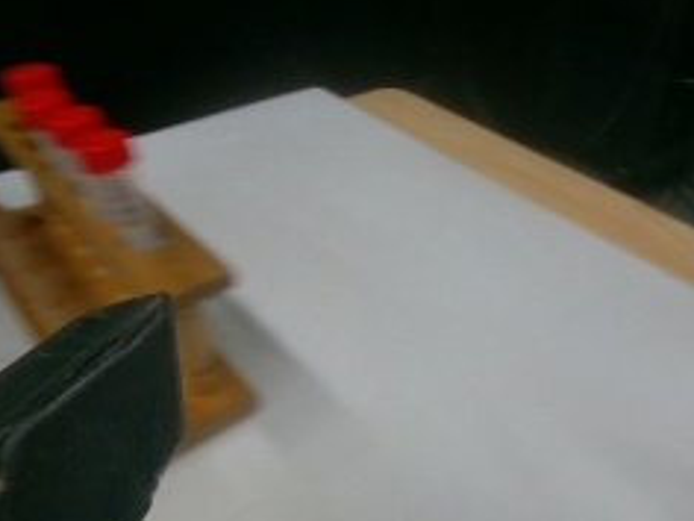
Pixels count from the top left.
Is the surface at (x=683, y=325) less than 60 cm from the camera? yes
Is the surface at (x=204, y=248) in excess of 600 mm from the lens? no
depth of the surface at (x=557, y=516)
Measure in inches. Its depth is about 10.2 in.
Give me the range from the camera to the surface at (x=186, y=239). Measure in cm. It's about 28.7 cm away.
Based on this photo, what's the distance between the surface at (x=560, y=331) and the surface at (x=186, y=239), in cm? They're about 20.7 cm apart.
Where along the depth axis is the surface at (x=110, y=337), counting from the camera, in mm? It's about 77 mm away.
